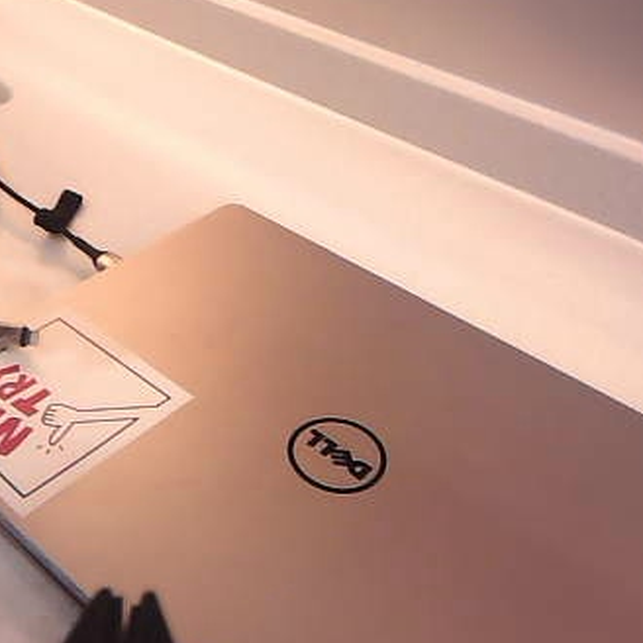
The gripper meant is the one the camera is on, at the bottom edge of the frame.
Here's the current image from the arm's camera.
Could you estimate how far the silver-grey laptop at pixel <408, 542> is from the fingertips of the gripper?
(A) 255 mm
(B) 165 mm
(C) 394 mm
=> A
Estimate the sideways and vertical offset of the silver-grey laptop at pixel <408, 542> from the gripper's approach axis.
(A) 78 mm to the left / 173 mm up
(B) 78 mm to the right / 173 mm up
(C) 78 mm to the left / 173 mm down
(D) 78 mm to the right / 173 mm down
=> D
